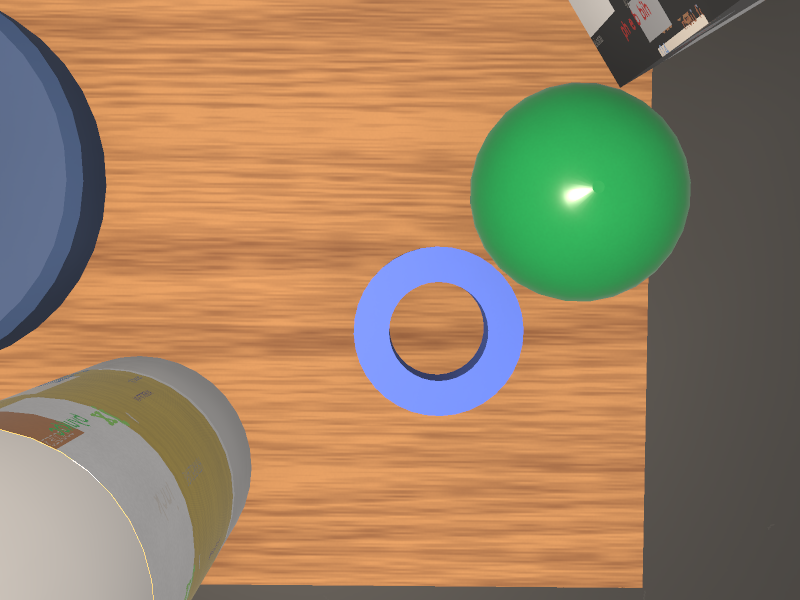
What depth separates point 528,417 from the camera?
0.375m

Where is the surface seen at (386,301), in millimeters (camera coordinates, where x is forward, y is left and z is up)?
(354, 4, 0)

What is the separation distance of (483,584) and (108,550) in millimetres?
197

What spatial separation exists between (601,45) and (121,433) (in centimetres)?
20.2

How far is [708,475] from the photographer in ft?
1.236

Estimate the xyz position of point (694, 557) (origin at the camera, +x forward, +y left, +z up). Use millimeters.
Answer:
(378, -101, -88)

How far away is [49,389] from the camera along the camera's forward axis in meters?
0.285

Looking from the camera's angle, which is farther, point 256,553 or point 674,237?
point 256,553

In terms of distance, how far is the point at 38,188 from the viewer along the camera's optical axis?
33.7cm

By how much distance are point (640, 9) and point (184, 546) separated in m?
0.187

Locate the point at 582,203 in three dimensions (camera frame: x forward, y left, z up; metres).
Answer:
(0.306, -0.051, 0.027)

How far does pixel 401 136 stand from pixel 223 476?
0.422 ft

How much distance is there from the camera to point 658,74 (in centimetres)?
37.1

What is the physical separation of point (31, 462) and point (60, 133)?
15.3cm

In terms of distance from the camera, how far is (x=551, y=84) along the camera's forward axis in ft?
1.215

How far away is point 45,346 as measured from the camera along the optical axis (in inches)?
14.72

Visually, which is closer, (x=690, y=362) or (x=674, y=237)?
(x=674, y=237)

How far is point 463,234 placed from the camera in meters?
0.372

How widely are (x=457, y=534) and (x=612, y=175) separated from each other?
0.141m

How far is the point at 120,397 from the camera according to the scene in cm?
29.1
